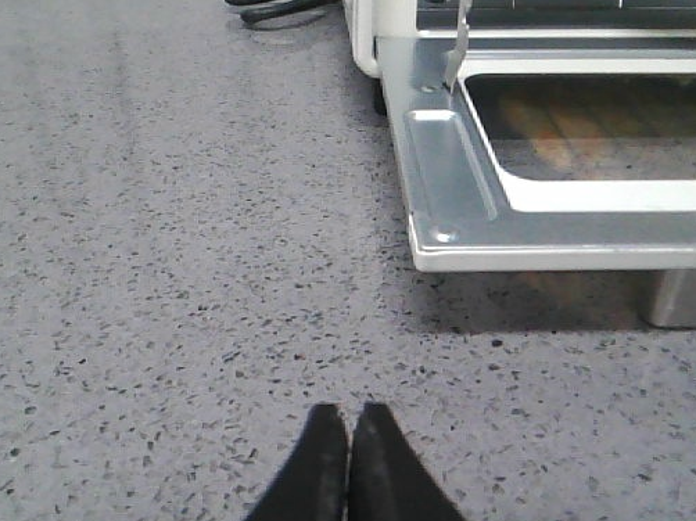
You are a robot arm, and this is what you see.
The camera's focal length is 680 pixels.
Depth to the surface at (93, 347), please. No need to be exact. 8 inches.
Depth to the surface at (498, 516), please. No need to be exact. 6 inches.
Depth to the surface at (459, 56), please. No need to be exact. 10 inches.
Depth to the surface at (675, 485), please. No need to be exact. 6 inches.
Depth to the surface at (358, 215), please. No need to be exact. 10 inches.
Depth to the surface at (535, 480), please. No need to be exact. 6 inches.
